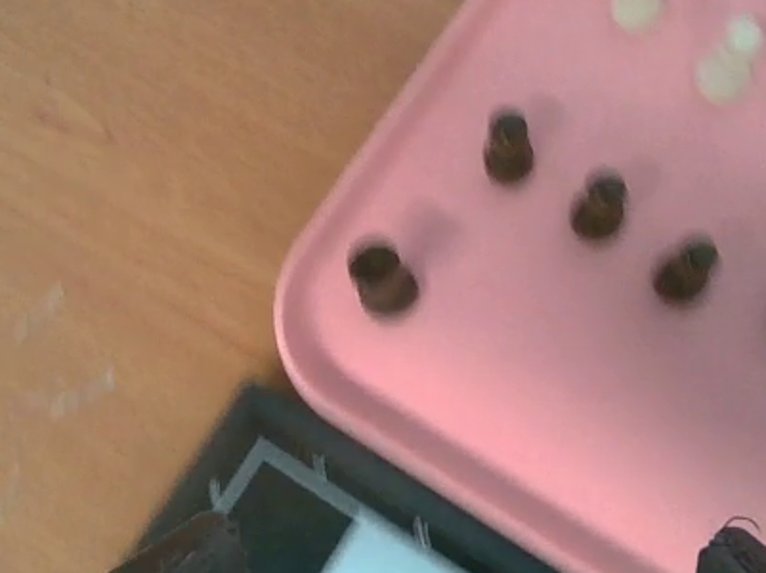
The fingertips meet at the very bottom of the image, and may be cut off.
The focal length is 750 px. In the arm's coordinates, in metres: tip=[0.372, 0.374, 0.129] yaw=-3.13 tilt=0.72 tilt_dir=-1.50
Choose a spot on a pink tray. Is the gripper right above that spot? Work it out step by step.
Pink tray: at (600, 423)
Going straight down, the gripper lands at: (497, 534)
Gap right in the image ≈ 0.028 m
Gap up in the image ≈ 0.029 m
Image right, in the arm's axes = (cos(yaw), sin(yaw)) = (cos(-3.13), sin(-3.13)) = (-1.000, -0.012)
Image up, in the arm's axes = (-sin(yaw), cos(yaw)) = (0.012, -1.000)
Move = gap right × image right + gap up × image up = 0.028 × (-1.000, -0.012) + 0.029 × (0.012, -1.000) = (-0.028, -0.029) m
New position = tip + move = (0.372, 0.374) + (-0.028, -0.029) = (0.344, 0.345) m
Length of the move = √((-0.028)² + (-0.029)²) = 0.040 m
Lined up (within 0.02 m)? 0.040 ≥ 0.02, so no
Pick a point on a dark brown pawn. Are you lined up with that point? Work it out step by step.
Dark brown pawn: at (386, 289)
Going straight down, the gripper lands at: (497, 534)
Gap right in the image ≈ -0.027 m
Gap up in the image ≈ 0.059 m
Image right, in the arm's axes = (cos(yaw), sin(yaw)) = (cos(-3.13), sin(-3.13)) = (-1.000, -0.012)
Image up, in the arm's axes = (-sin(yaw), cos(yaw)) = (0.012, -1.000)
Move = gap right × image right + gap up × image up = -0.027 × (-1.000, -0.012) + 0.059 × (0.012, -1.000) = (0.028, -0.059) m
New position = tip + move = (0.372, 0.374) + (0.028, -0.059) = (0.400, 0.315) m
Length of the move = √(0.028² + (-0.059)²) = 0.065 m
Lined up (within 0.02 m)? 0.065 ≥ 0.02, so no
